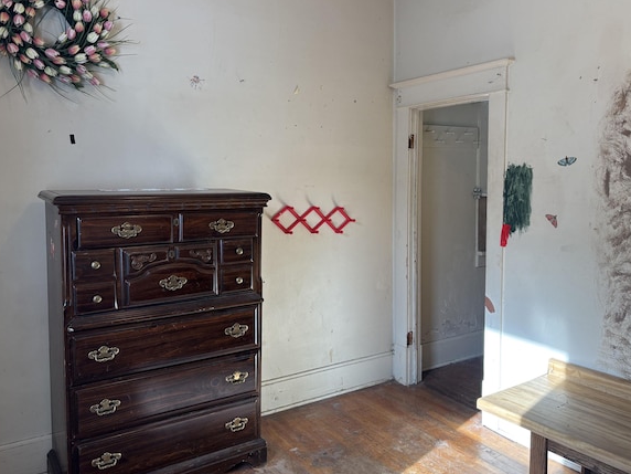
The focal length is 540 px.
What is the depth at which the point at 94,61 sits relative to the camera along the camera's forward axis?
255 centimetres

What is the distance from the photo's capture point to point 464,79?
10.2ft

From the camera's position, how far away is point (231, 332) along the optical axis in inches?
100

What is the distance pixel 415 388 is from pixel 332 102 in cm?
201

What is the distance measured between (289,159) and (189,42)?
2.86ft

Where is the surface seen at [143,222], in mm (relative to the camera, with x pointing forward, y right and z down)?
(2280, -727, -61)

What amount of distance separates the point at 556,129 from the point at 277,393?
2.19 metres

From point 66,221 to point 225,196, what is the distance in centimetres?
66

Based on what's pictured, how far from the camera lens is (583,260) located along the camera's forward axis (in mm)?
2582

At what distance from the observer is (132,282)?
2.28 m

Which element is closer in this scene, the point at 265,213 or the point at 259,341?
the point at 259,341

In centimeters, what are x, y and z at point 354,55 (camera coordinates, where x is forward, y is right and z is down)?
(349, 26, -119)

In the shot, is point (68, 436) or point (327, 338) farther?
point (327, 338)

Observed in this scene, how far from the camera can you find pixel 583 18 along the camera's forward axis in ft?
8.24

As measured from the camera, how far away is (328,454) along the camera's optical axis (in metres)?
2.83

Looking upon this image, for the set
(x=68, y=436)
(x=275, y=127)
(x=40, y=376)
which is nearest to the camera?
(x=68, y=436)

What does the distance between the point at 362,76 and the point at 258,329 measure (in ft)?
6.09

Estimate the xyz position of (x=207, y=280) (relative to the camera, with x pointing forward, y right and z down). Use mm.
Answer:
(2471, -494, 197)

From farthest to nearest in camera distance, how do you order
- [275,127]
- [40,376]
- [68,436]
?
[275,127] → [40,376] → [68,436]

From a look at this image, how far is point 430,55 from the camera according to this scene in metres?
3.38

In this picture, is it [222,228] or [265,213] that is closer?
[222,228]

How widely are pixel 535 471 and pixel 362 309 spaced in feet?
5.56

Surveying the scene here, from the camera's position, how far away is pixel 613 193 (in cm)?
244
